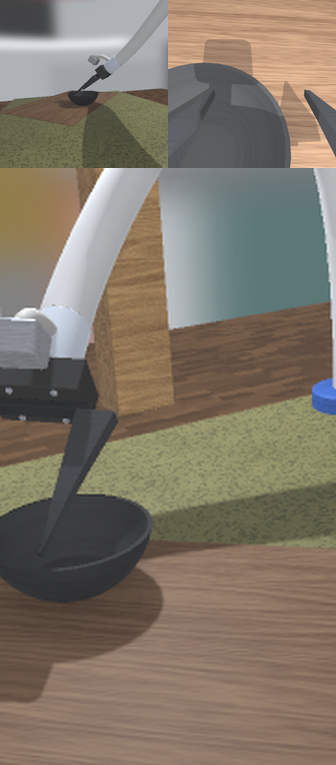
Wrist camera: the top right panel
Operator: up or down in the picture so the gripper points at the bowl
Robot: down
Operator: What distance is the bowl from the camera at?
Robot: about 6 in
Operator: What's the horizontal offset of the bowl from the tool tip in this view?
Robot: 1 in to the left
